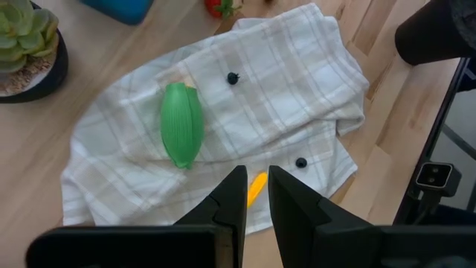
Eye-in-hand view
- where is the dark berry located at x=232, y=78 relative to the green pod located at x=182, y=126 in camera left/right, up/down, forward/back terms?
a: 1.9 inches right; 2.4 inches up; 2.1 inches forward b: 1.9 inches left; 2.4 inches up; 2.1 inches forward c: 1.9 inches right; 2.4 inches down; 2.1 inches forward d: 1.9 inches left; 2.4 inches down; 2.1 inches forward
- a
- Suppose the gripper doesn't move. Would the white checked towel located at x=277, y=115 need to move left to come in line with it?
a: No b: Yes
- b
